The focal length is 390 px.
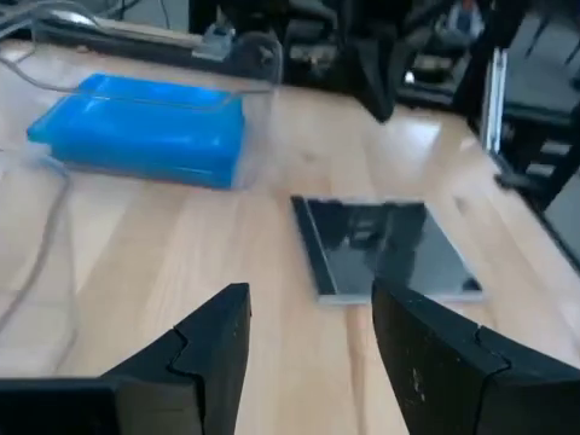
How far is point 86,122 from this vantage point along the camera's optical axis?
0.362 meters

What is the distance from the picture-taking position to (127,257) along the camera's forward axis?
0.296m

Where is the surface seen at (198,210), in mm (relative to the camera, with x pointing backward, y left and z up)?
(-356, 84, 6)

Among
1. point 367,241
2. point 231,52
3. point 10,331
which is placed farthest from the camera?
point 231,52

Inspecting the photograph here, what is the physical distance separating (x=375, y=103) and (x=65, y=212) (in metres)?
0.295

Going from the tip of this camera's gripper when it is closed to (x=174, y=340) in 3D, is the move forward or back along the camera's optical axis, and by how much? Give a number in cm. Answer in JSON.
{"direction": "back", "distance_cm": 4.0}

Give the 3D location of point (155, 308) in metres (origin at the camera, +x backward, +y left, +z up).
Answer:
(-0.265, 0.093, -0.063)

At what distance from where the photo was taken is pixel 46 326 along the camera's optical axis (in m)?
0.238

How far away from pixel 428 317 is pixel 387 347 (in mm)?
19

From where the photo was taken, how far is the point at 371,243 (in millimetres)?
365

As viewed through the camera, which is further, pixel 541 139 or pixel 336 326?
pixel 541 139

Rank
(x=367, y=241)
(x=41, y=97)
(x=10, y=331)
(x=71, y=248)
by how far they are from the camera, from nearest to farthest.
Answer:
(x=10, y=331), (x=71, y=248), (x=367, y=241), (x=41, y=97)

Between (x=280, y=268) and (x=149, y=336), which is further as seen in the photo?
(x=280, y=268)

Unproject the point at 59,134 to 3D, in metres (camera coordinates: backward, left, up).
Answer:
(-0.357, 0.217, 0.078)

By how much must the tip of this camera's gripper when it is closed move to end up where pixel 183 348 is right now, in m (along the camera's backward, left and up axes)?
(0.043, 0.024, -0.002)

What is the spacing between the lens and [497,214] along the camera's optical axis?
447mm

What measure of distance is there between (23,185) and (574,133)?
0.793m

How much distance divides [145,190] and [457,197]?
13.49 inches

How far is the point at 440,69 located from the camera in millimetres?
420

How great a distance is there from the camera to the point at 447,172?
0.504 metres

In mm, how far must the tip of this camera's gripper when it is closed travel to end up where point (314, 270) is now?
216

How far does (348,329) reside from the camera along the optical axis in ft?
0.926

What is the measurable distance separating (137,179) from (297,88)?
356mm

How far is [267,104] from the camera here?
0.573m

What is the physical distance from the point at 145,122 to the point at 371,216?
0.242 metres

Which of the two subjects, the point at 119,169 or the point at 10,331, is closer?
the point at 10,331

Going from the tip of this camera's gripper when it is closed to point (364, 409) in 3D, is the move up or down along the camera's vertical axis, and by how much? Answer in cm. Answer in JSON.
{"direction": "down", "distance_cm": 9.6}
